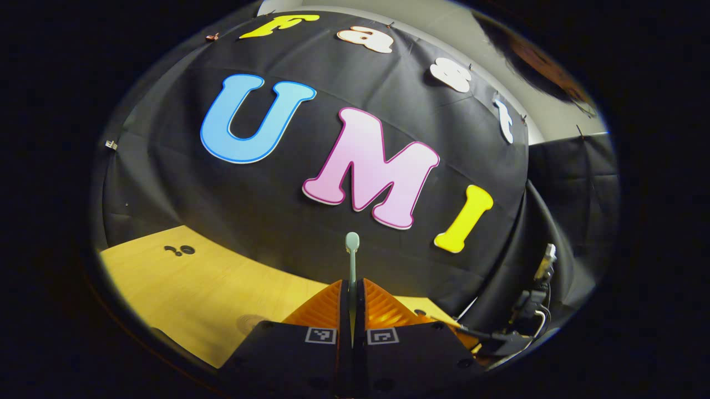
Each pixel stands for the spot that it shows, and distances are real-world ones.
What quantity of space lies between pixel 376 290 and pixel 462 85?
851 mm

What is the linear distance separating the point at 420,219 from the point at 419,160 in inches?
8.50

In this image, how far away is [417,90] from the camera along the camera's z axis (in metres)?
0.468

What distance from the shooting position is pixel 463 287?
67.2cm

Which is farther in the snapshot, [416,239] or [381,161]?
[416,239]

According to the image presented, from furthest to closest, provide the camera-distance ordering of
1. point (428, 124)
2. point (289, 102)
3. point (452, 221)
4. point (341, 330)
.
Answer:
point (452, 221) > point (428, 124) > point (289, 102) > point (341, 330)

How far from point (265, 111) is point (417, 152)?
0.475 meters

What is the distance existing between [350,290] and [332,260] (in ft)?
1.527

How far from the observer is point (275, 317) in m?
0.320

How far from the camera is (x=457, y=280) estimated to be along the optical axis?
657mm

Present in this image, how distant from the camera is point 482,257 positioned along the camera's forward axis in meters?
0.651

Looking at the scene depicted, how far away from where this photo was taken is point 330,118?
0.439 m

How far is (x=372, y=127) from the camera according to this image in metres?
0.468

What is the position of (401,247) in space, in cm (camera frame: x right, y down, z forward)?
(15.7, 17.0, 56.7)

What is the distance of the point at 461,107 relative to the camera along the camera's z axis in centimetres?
50.2

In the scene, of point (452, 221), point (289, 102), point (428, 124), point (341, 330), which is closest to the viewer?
point (341, 330)

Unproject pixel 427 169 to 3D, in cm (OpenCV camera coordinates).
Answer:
(23.3, -12.3, 52.7)

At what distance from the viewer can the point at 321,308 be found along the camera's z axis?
92 millimetres

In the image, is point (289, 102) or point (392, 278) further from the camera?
point (392, 278)

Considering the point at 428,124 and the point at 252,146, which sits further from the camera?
the point at 428,124

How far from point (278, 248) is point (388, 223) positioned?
369mm

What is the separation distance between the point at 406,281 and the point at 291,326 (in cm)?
67.1

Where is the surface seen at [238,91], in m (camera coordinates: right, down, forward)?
(-0.354, -0.387, 0.342)
